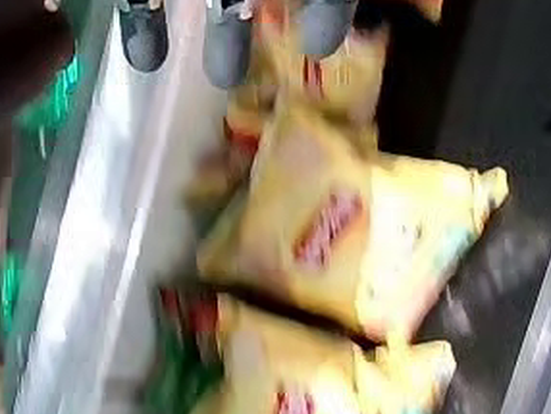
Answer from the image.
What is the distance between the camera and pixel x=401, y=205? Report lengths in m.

The camera is 0.532m from pixel x=401, y=205.

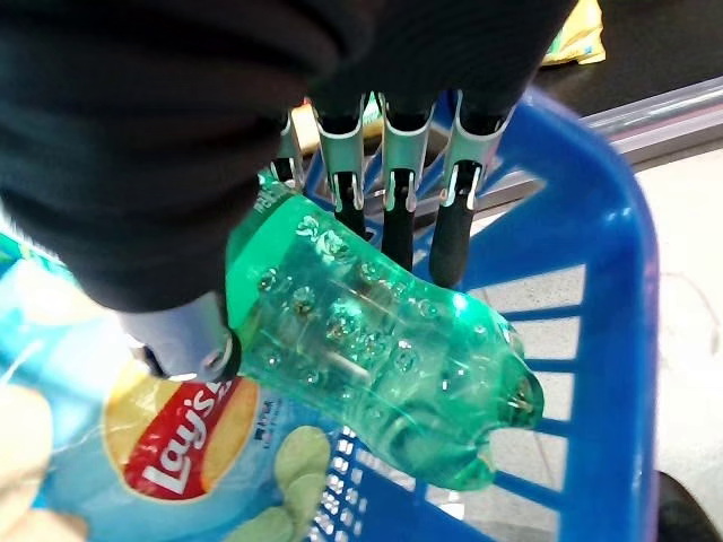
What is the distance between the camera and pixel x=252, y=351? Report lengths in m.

The camera is 0.106m from pixel x=252, y=351.

